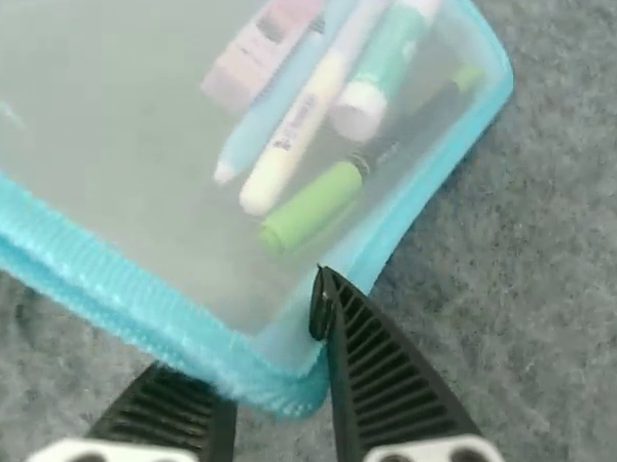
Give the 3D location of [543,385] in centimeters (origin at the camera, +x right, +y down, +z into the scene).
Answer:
(9.9, 6.5, 19.2)

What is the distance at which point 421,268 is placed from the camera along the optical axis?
0.630 feet

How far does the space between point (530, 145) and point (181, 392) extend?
185 mm

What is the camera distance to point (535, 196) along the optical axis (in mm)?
205

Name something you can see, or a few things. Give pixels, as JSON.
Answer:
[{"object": "pouch", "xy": [142, 159]}]

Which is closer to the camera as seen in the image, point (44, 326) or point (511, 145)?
point (44, 326)

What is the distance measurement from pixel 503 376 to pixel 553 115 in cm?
12.1

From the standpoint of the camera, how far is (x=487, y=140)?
20.6 centimetres

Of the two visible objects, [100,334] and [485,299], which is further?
[485,299]

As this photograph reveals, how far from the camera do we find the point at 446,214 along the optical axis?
19.7 cm

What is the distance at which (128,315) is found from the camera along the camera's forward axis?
0.095 meters

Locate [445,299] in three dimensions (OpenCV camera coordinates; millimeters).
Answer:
(57, 29, 192)

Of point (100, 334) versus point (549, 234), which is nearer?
point (100, 334)

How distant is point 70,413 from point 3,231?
10.0 centimetres

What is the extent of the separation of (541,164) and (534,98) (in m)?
0.032

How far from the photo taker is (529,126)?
21.0cm

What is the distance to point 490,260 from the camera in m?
0.197

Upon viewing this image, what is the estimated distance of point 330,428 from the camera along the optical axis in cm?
17.8
